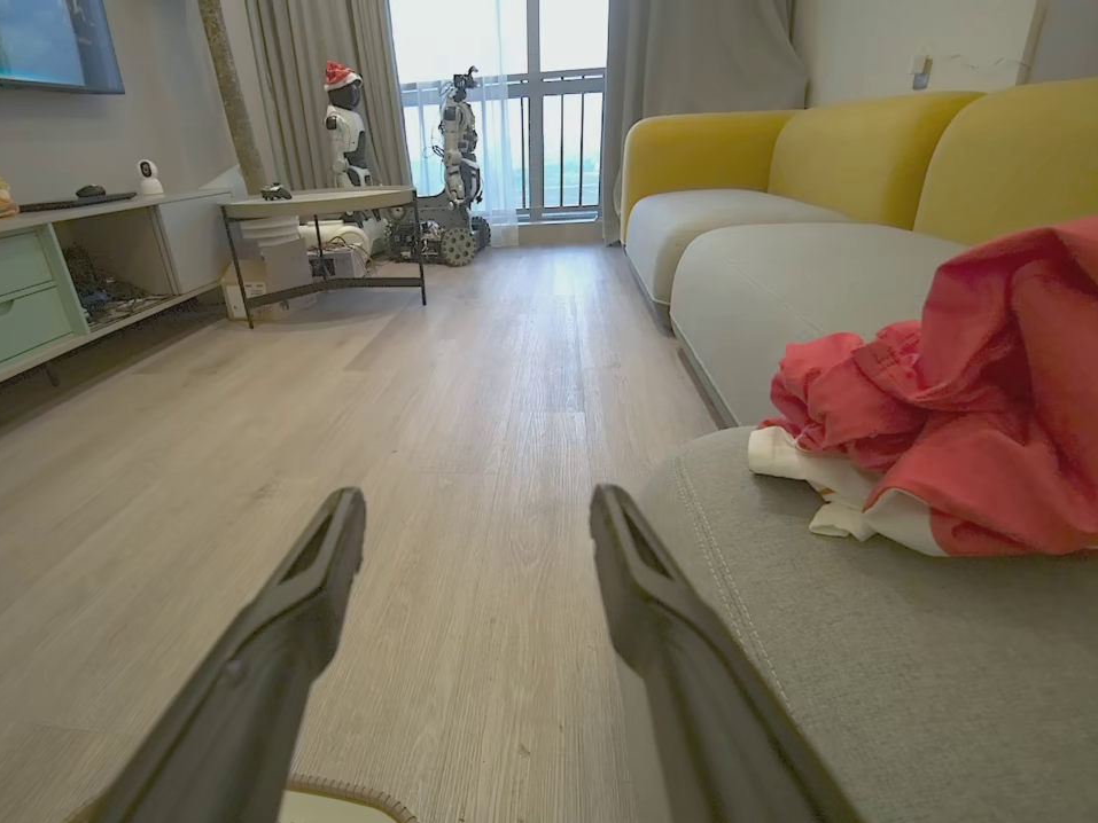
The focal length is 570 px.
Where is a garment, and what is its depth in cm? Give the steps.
Location: (1017, 405)
Edge pixels: (969, 249), (1008, 553)
Span in pixels = √((1008 - 969)² + (553 - 249)²) = 306 px
Real span ≈ 15.1 cm
Distance from the camera = focal length · real span / span in pixels = 570 · 15.1 / 306 = 28.1 cm
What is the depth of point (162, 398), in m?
1.679
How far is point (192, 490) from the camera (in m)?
1.182
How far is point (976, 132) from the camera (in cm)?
123.9
